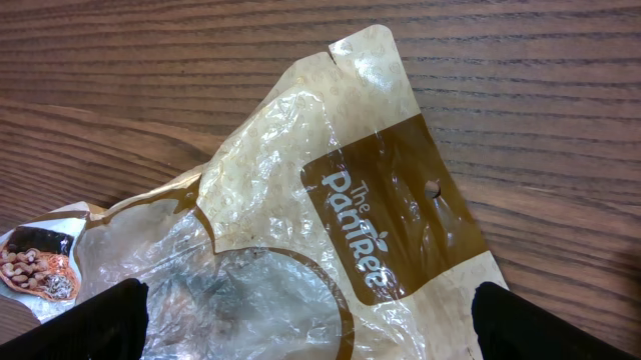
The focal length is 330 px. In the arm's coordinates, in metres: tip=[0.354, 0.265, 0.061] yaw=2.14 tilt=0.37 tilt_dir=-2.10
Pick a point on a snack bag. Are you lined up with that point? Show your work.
Snack bag: pixel (305, 251)
Going straight down, the gripper lands at: (339, 241)
Offset right in the image ≈ -0.015 m
Offset up in the image ≈ -0.005 m
Image right, in the arm's axes = (cos(yaw), sin(yaw)) = (cos(2.14), sin(2.14)) = (-0.539, 0.842)
Image up, in the arm's axes = (-sin(yaw), cos(yaw)) = (-0.842, -0.539)
Move = offset right × image right + offset up × image up = -0.015 × (-0.539, 0.842) + (-0.005) × (-0.842, -0.539) = (0.012, -0.010) m
New position = tip + move = (0.354, 0.265) + (0.012, -0.010) = (0.366, 0.255) m
Distance to move = √(0.012² + (-0.010)²) = 0.016 m
Lined up (within 0.02 m)? 0.016 < 0.02, so yes
